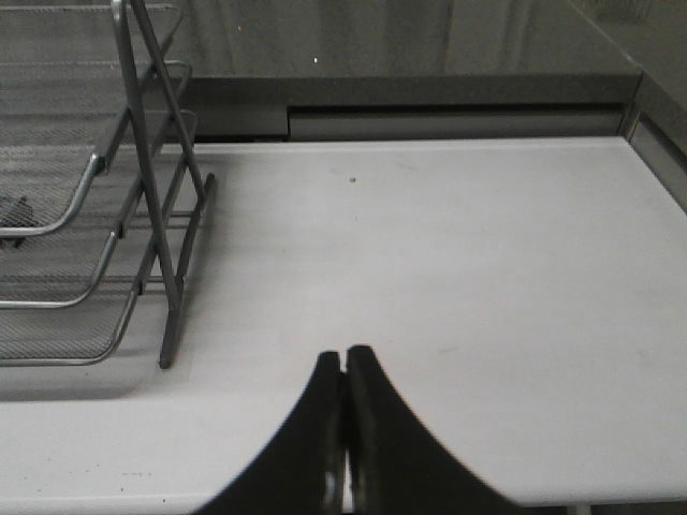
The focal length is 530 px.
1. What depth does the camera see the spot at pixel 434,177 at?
about 668 millimeters
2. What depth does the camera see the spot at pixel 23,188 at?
about 371 millimeters
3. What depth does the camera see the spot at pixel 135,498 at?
about 372 millimeters
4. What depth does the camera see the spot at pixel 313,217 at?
about 609 millimeters
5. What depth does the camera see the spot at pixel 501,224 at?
about 599 millimeters
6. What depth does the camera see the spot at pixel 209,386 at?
about 437 millimeters
